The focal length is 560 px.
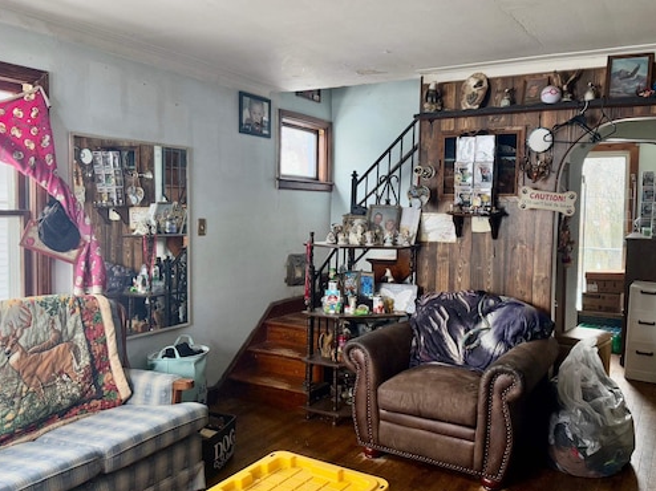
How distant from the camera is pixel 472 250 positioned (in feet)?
13.0

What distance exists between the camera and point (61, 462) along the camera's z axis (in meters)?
2.29

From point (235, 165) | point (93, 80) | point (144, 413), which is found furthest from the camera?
point (235, 165)

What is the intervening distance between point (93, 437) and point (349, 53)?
2.62 m

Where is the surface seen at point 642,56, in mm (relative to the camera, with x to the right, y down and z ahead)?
(1901, -1145, 3337)

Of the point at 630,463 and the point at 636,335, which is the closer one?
the point at 630,463

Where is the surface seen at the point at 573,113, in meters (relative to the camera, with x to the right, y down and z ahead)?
(1.57, -0.85, 3.56)

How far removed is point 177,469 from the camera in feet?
9.34

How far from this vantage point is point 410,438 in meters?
3.13

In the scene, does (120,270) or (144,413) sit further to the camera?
(120,270)

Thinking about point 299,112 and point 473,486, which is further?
point 299,112

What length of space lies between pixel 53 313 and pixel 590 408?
2.92 m

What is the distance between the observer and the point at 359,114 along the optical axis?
215 inches

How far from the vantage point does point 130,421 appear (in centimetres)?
272

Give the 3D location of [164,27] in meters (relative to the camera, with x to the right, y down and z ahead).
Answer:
(-0.92, -1.23, 3.17)

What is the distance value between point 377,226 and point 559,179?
1.29m

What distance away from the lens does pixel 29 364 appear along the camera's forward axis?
275cm

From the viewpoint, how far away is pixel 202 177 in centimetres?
415

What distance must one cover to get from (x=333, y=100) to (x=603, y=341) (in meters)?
3.27

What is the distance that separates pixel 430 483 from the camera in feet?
9.88

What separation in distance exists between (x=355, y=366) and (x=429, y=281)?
1078 millimetres

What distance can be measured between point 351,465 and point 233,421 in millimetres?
719

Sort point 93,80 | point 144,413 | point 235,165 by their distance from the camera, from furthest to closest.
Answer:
point 235,165 > point 93,80 > point 144,413
